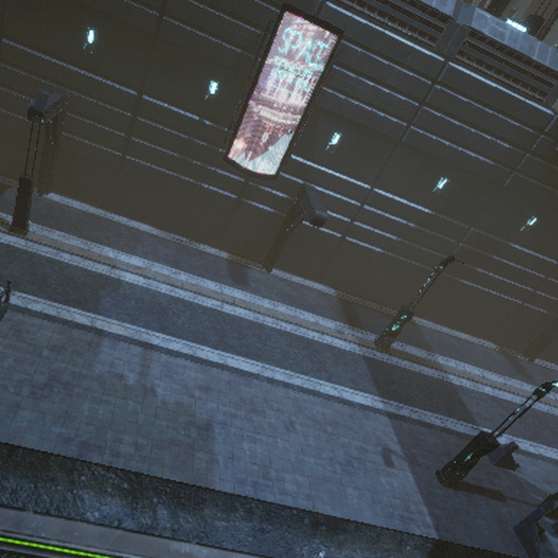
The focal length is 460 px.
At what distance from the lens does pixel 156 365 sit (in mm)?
15189

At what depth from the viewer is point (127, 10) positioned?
18781 mm

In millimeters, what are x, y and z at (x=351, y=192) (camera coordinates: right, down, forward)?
(3418, -4215, 24112)

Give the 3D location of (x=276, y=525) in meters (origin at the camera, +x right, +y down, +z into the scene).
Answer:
(-0.12, 7.06, 12.81)

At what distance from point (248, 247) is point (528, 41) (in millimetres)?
15301

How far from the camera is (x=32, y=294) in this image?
50.1ft

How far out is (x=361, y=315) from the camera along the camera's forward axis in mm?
25716

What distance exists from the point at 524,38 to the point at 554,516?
1979cm

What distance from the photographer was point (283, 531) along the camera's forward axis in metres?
12.9

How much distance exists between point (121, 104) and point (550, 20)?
2043cm

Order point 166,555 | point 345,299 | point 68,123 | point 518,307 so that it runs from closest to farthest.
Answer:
point 166,555
point 68,123
point 345,299
point 518,307

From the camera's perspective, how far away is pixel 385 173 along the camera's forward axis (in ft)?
79.1

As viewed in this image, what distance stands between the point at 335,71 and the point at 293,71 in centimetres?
180

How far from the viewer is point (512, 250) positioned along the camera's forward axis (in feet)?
89.0

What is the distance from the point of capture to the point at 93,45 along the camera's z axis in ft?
63.4

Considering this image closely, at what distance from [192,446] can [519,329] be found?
24.4 meters

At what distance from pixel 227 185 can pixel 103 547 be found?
1706 cm

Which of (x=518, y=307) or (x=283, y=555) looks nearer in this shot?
(x=283, y=555)

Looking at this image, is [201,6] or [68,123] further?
[68,123]

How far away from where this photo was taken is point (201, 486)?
12082 millimetres

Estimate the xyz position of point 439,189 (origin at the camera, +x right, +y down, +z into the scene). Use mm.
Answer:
(7830, -4370, 24908)

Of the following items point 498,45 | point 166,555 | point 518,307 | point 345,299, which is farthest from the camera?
point 518,307

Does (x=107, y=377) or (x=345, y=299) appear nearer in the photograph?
(x=107, y=377)
